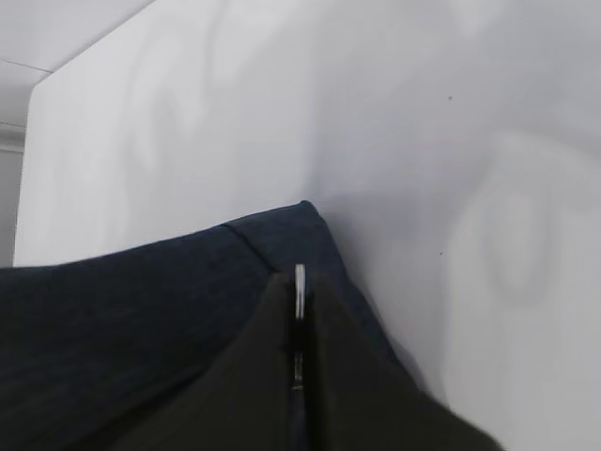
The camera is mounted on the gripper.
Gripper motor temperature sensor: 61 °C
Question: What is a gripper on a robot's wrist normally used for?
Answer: It is normally used for grasping, holding and moving things.

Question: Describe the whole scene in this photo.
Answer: A piece of dark navy fabric lies on a smooth, white surface with soft shadows and a few tiny dark specks. A dark, blurry shape with a thin pale strip, likely part of the gripper, is at the bottom centre. Some greyish shapes show in the top-left corner.

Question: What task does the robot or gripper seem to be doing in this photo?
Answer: It seems to be handling a piece of dark cloth, perhaps to fold or move it.

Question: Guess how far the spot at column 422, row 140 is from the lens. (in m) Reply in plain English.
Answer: The scene depth at the spot at column 422, row 140 is 0.208 meters.

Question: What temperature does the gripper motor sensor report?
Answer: 61 °C

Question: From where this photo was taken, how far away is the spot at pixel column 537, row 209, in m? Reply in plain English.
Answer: The distance between the lens and the spot at pixel column 537, row 209 is 0.171 meters.

